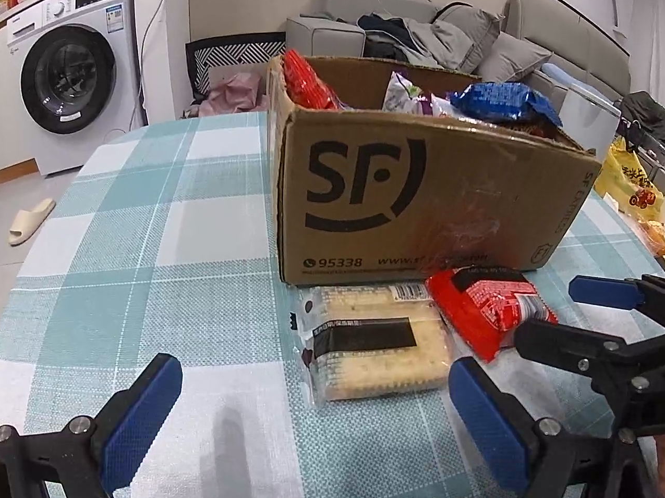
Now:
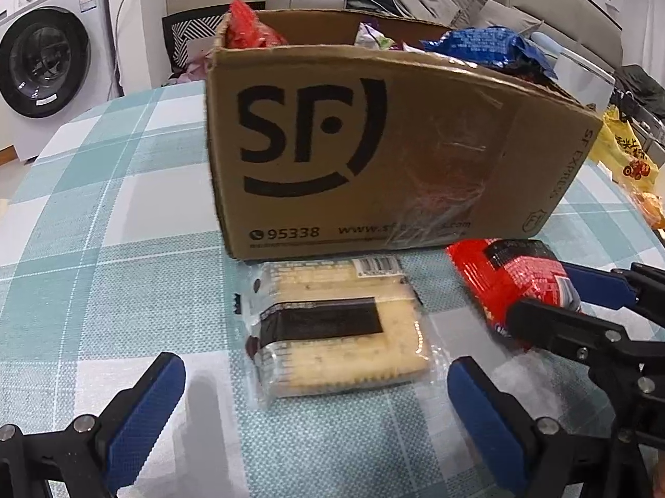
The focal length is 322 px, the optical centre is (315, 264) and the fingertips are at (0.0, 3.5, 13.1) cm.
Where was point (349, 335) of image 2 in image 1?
[389, 347]
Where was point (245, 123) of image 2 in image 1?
[313, 170]
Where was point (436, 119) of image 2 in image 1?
[463, 171]
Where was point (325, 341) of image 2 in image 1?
[370, 352]
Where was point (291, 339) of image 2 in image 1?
[342, 350]
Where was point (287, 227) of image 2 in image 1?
[336, 258]
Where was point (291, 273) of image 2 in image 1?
[339, 296]
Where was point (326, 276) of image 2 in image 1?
[368, 300]
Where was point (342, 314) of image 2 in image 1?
[383, 331]
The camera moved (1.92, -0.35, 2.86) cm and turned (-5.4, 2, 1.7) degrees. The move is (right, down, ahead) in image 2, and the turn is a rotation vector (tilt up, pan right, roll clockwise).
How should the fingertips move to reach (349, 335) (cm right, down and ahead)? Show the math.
In image 1: (389, 347)
Lens distortion: too large to triangulate
Estimated depth: about 13.7 cm
Right of the camera = (x - centre x) * depth / focal length = (349 - 315) * 13.7 / 322 = 1.4 cm
Down from the camera = (y - centre y) * depth / focal length = (335 - 264) * 13.7 / 322 = 3.0 cm
Offset = (right, down, depth) - fingertips = (1.4, 3.0, 13.7) - (0.0, 3.5, 13.1) = (1.4, -0.5, 0.6) cm
Between the fingers? maybe
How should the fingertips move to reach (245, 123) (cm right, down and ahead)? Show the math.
In image 1: (313, 170)
Lens distortion: too large to triangulate
Estimated depth: about 11.1 cm
Right of the camera: about -2.6 cm
Down from the camera: about -5.3 cm
Offset = (right, down, depth) - fingertips = (-2.6, -5.3, 11.1) - (0.0, 3.5, 13.1) = (-2.6, -8.8, -2.0) cm
Between the fingers? no
